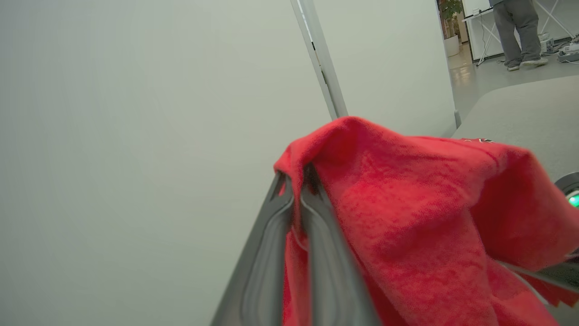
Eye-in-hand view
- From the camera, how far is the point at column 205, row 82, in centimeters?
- The point at column 205, row 82 sits about 48.6 centimeters away.
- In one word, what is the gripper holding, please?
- Cloth
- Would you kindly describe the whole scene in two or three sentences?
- A gripper with grey fingers is pinching a soft red cloth, which hangs in folds above a pale surface. A large, plain, light-coloured panel fills the left side of the view. In the background at the upper right, a person's legs in grey trousers and a potted plant can be seen.
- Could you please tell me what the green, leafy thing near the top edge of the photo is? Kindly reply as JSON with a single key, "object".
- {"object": "plant"}
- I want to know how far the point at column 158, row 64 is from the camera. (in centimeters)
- About 42.7 centimeters.
